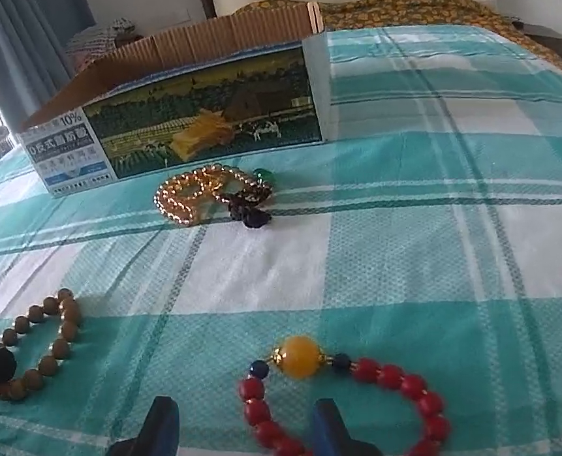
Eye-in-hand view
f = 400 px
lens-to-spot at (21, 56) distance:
147 cm
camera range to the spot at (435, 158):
27 cm
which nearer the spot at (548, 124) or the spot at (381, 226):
the spot at (381, 226)
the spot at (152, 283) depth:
22 cm
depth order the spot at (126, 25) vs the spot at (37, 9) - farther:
the spot at (126, 25)
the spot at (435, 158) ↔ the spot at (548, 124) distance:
14 cm
